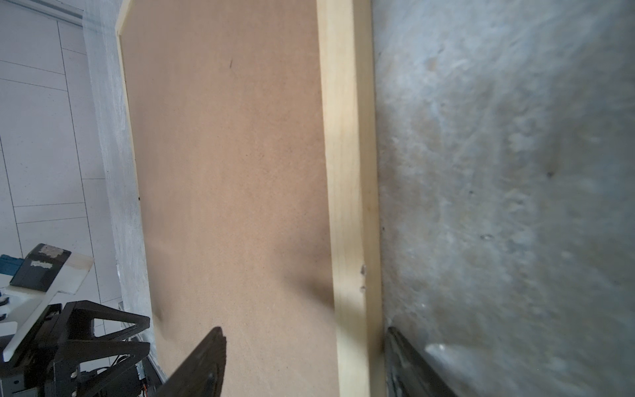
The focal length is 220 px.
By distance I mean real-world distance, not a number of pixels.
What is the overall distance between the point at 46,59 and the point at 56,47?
39mm

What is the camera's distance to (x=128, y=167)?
40.3cm

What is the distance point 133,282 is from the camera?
50.1cm

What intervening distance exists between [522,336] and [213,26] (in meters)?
0.214

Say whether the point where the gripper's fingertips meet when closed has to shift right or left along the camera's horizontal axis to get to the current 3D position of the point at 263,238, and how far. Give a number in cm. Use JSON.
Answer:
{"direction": "left", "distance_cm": 2.5}

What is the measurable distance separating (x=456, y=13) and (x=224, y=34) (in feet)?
0.427

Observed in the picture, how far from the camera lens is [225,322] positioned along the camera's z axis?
0.179m

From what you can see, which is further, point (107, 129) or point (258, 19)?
point (107, 129)

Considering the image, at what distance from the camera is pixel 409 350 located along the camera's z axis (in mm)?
78

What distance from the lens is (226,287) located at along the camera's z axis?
17.2cm

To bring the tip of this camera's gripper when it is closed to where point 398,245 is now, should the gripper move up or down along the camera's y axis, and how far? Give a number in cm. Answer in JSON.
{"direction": "up", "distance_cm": 3.9}

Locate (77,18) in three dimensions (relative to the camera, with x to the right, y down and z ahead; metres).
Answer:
(-0.608, -0.492, 0.594)

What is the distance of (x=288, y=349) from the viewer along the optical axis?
13.3 cm

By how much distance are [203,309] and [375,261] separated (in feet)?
0.592

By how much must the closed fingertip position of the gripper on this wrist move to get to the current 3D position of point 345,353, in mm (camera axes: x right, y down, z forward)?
(19, 10, 8)

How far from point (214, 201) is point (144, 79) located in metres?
0.211

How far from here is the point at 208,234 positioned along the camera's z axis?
184mm

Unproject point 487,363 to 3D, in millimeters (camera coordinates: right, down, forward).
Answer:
(60, 46, 73)

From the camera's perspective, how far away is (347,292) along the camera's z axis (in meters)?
0.099

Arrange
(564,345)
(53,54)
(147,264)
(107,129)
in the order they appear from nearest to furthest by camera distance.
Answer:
(564,345) < (147,264) < (107,129) < (53,54)

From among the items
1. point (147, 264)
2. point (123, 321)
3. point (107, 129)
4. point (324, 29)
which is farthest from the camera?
point (107, 129)

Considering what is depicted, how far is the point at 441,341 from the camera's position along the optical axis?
0.267 ft

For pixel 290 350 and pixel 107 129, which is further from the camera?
pixel 107 129

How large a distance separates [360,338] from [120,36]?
1.566 ft

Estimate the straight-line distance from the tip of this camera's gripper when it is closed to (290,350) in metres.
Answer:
0.046

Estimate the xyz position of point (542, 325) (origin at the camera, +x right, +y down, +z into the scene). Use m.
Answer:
(0.068, 0.030, 0.063)

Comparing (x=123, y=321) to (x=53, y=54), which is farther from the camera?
(x=53, y=54)
